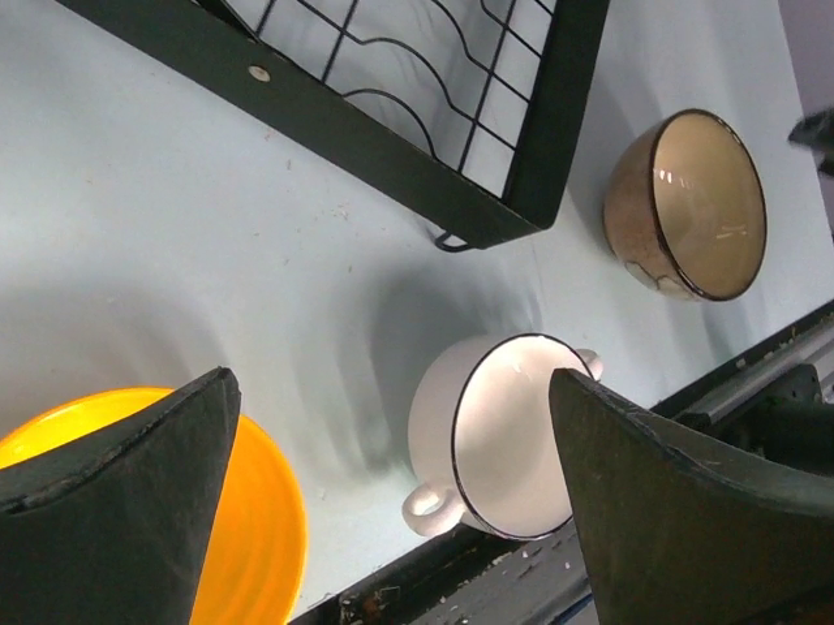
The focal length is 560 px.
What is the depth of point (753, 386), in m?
0.484
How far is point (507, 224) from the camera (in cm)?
28.0
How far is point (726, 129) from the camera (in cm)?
38.8
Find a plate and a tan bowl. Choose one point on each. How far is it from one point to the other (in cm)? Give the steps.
Plate: pixel (249, 585), depth ~ 23.1 cm
Tan bowl: pixel (683, 201), depth ~ 41.9 cm
Difference in the image plane ~ 34.0 cm
Depth difference = 41.9 - 23.1 = 18.8 cm
Distance = sqrt(difference in the image plane**2 + depth difference**2) = sqrt(34.0**2 + 18.8**2) = 38.9 cm
